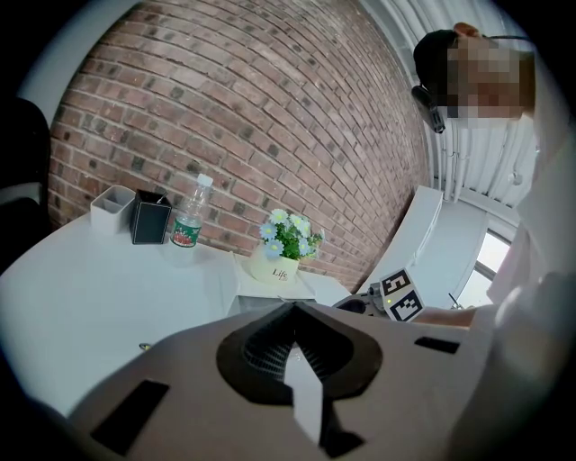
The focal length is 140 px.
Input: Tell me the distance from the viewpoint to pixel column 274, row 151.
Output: 43.2 centimetres
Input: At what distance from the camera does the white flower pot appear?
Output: 30.1 centimetres
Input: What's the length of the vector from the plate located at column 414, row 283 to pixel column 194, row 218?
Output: There isn't a plate in this view.
